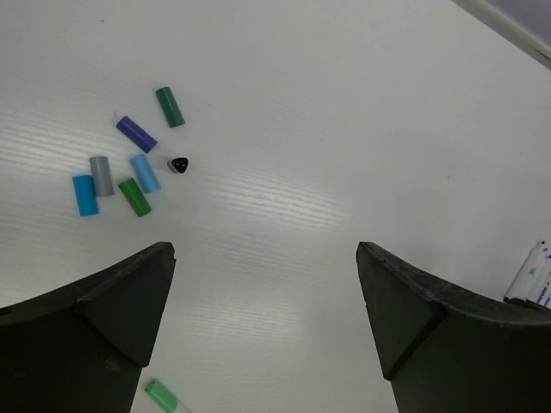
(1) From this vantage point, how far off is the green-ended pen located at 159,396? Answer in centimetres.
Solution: About 28.2 cm.
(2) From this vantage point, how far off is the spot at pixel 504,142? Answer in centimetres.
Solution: About 43.9 cm.
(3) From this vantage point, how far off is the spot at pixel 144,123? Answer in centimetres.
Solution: About 26.3 cm.
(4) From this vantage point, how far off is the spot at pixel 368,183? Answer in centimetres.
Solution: About 35.6 cm.
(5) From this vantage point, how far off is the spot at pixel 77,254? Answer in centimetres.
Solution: About 25.3 cm.
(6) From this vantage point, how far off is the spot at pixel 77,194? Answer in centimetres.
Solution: About 24.5 cm.
